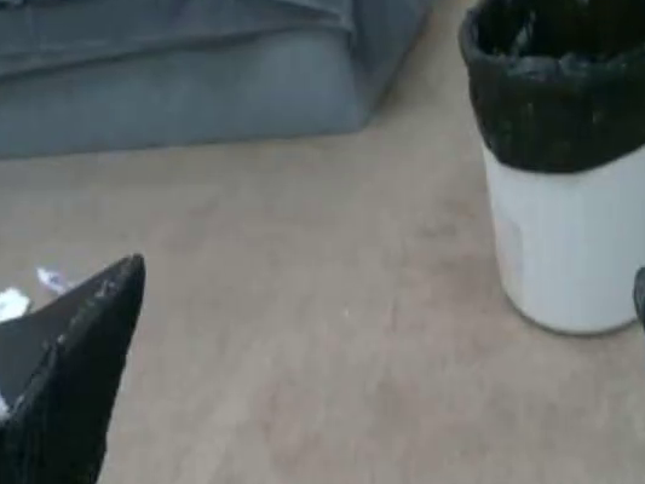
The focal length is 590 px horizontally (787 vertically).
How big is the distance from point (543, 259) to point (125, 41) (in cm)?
93.9

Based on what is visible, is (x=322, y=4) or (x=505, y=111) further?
(x=322, y=4)

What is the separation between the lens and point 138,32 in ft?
4.03

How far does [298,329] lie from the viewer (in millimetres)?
821

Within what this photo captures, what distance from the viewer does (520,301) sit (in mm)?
717

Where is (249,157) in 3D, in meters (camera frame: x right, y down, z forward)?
(-0.147, -0.126, 1.224)

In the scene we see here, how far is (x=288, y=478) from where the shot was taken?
2.145ft

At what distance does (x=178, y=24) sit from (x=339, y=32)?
1.078ft

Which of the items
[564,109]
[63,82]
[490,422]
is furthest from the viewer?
[63,82]

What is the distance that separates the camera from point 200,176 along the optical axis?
1.22 meters

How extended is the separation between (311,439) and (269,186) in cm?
51.1

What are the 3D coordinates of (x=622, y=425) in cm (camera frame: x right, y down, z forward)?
(30.3, 13.9, 59.2)

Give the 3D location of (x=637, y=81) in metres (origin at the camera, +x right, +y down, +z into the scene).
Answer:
(0.282, -0.107, 0.541)

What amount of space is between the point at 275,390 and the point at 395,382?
0.15 m

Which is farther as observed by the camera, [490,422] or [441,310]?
[441,310]

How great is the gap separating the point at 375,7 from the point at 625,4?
18.22 inches

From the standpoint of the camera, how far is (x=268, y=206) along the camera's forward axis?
107.5cm

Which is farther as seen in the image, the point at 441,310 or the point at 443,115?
the point at 443,115

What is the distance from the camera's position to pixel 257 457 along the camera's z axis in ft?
2.25

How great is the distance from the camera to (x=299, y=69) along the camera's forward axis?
3.799ft

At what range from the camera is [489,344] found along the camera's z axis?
714 mm

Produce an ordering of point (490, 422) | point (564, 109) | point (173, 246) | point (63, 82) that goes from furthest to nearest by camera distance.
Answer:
point (63, 82) > point (173, 246) > point (490, 422) > point (564, 109)

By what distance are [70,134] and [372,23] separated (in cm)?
82.5
